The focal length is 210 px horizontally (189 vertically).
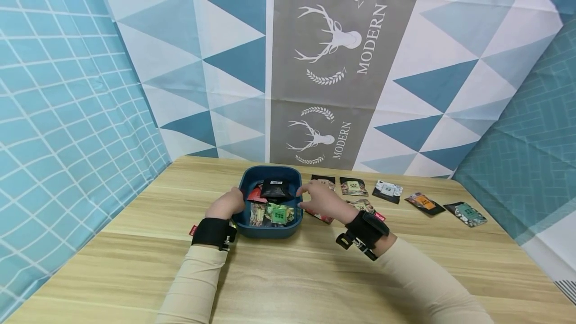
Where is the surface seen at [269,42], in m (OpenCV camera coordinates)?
(-0.057, -0.322, 0.507)

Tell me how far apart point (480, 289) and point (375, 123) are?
476 mm

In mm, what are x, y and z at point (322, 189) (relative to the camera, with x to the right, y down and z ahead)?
(59, 62, 420)

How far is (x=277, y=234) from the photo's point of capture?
1.577 ft

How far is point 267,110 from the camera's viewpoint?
0.625 meters

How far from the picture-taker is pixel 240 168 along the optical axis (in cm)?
70.9

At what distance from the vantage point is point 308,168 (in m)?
0.755

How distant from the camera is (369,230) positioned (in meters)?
0.359

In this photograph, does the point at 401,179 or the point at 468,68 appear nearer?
the point at 468,68

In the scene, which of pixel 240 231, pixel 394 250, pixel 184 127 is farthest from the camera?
pixel 184 127

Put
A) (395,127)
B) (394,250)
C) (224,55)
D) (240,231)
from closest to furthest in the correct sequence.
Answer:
(394,250)
(240,231)
(224,55)
(395,127)

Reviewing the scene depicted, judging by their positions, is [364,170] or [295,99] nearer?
[295,99]

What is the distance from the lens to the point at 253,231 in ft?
1.578

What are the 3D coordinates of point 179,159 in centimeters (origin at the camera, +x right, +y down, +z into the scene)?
(-40.1, -0.9, 73.8)

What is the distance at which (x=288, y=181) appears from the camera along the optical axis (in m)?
0.650

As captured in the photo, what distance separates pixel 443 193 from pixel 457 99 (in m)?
0.318

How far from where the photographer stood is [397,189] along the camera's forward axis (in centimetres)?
66.1

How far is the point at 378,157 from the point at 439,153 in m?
0.186

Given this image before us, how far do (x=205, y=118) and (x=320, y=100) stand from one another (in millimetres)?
468

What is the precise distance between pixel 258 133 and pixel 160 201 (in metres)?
0.349

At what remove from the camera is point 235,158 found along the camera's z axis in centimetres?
75.7

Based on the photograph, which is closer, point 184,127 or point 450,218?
point 450,218

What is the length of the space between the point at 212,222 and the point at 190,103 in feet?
1.419
